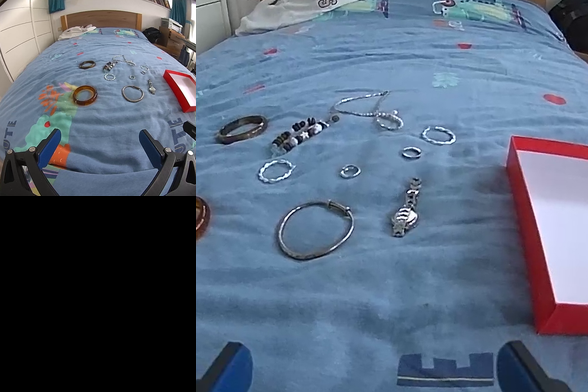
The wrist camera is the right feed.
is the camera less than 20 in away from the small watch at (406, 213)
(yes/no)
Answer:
Yes
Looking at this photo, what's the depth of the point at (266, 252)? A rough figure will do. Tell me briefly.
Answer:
Around 11 in.
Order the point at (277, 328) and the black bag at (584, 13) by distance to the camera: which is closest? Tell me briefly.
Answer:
I'd say the point at (277, 328).
